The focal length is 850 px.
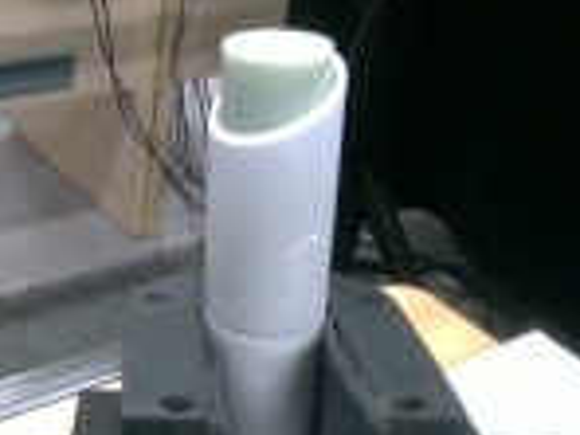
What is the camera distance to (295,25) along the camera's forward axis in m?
1.412

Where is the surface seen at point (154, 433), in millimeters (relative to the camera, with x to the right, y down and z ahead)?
(-12, 20, 76)

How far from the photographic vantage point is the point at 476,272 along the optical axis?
1.610m

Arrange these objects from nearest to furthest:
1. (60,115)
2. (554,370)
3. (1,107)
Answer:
(554,370) → (1,107) → (60,115)

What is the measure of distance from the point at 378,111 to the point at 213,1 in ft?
1.254

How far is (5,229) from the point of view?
1707mm

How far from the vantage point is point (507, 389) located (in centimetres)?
50.2

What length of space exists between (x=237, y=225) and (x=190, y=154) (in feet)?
5.435

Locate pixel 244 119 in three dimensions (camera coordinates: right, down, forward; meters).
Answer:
(-0.005, -0.010, 0.086)

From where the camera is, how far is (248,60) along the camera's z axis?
0.085 metres

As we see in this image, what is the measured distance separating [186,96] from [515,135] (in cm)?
60.1

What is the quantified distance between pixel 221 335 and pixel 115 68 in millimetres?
1483

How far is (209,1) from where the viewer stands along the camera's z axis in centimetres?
157.5

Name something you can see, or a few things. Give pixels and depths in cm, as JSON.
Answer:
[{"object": "white marker", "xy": [272, 397], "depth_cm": 9.5}]

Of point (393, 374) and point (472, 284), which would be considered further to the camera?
point (472, 284)

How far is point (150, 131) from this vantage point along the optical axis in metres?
1.624

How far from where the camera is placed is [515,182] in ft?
4.911

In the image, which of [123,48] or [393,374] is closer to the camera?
[393,374]
